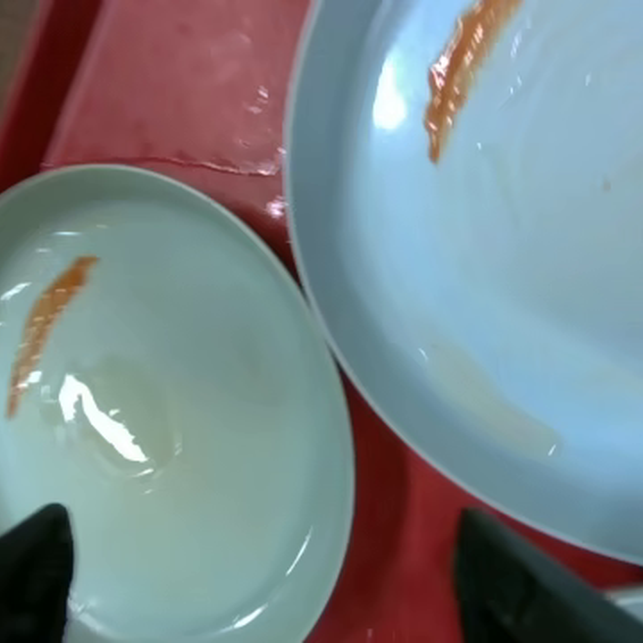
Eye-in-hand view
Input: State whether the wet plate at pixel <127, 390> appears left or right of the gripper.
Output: left
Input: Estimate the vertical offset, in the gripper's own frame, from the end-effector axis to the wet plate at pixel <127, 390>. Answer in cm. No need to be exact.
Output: down by 4 cm
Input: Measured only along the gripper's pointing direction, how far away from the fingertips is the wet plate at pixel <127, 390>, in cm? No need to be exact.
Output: about 11 cm
